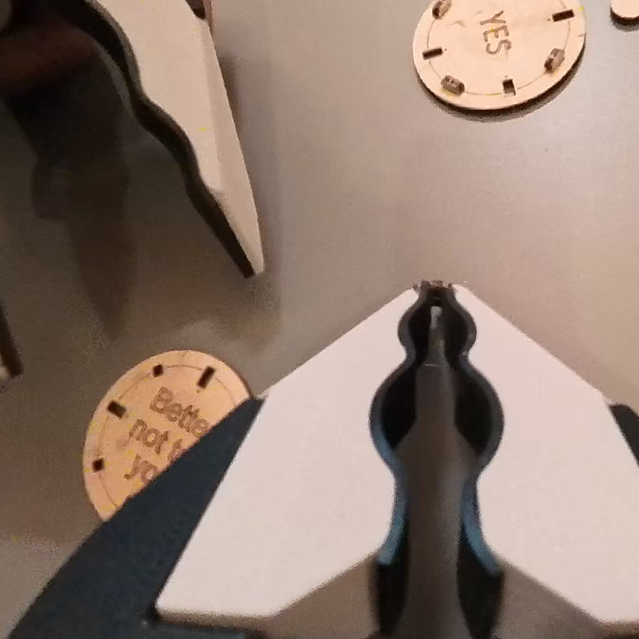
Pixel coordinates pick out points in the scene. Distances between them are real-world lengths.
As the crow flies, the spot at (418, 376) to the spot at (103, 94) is 16 centimetres.
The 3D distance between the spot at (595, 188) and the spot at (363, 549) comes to 13 centimetres.
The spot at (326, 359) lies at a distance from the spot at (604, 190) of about 10 centimetres.
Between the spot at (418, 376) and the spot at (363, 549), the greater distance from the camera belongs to the spot at (418, 376).
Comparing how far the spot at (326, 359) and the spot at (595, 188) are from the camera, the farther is the spot at (595, 188).
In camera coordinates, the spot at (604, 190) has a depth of 15 centimetres.
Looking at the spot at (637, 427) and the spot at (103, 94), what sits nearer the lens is the spot at (637, 427).
